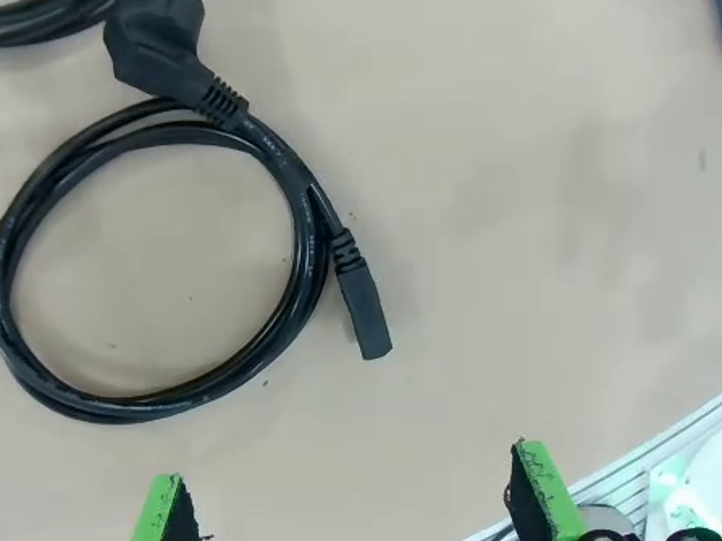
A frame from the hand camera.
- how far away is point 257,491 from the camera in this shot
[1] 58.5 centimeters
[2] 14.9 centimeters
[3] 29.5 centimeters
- 3
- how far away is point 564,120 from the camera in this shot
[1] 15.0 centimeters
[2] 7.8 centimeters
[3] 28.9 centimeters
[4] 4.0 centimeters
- 3
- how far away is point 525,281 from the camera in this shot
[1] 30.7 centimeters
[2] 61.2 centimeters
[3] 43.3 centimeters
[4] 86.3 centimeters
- 1
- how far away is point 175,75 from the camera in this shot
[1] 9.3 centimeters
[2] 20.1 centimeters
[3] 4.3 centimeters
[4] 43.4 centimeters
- 2
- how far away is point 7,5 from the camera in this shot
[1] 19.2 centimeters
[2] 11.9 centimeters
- 1
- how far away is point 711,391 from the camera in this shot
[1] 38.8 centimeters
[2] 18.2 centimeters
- 1
